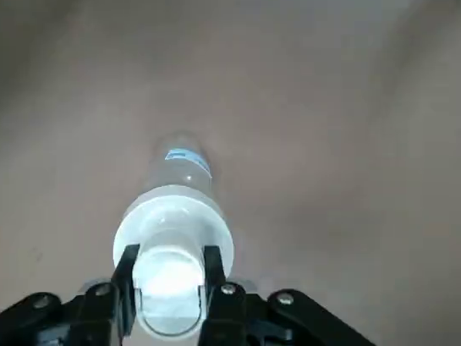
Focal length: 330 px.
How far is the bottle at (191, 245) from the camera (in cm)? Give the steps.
Physical size: about 6.0 cm
Edge pixels: (125, 213), (231, 265)
Size in the image = sqrt((231 - 125)^2 + (265 - 213)^2) = 118 px
Depth = focal length * physical size / size in the image = 330 * 6.0 / 118 = 16.8 cm
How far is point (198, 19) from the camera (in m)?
0.375
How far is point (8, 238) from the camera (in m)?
0.391
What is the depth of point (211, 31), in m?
0.377
